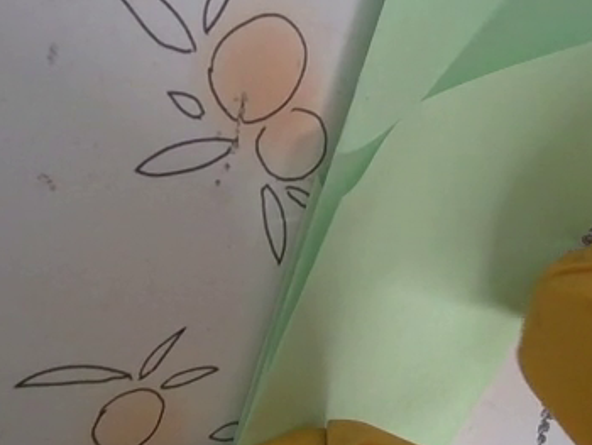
<question>Which has the lower depth value, point (496, 254) or point (136, 127)?</question>
<answer>Point (136, 127)</answer>
<question>Which has the lower depth value, point (525, 364) or point (195, 227)?</question>
<answer>Point (195, 227)</answer>
<question>In this picture, how far from the camera is point (181, 251)?</question>
<answer>2.9 inches</answer>
<question>Let me know the depth of point (78, 159).</question>
<answer>2.5 inches</answer>
<question>Point (301, 173) is how far from the camera?</question>
<answer>3.2 inches</answer>
<question>Point (181, 251) from point (301, 173), distance?</question>
<answer>0.7 inches</answer>
